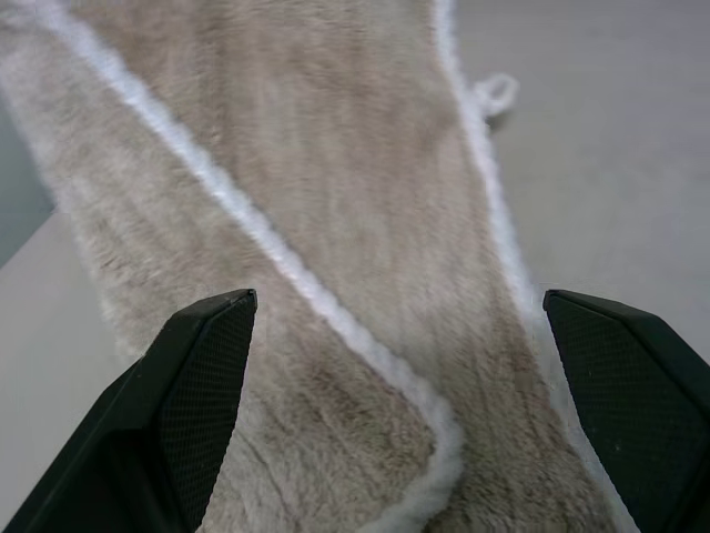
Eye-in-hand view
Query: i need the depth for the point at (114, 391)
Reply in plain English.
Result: The point at (114, 391) sits about 65 millimetres away.
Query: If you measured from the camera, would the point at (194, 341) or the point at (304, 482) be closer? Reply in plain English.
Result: The point at (194, 341) sits closer.
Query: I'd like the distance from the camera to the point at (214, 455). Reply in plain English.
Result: That's 76 millimetres.
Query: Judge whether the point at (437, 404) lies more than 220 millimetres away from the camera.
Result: Nope
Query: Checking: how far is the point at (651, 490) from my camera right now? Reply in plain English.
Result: About 67 millimetres from the camera.
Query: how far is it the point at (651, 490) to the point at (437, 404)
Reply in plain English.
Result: Close to 68 millimetres.
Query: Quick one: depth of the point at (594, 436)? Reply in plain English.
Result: 84 millimetres.
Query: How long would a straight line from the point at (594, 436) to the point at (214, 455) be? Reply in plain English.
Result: That's roughly 72 millimetres.
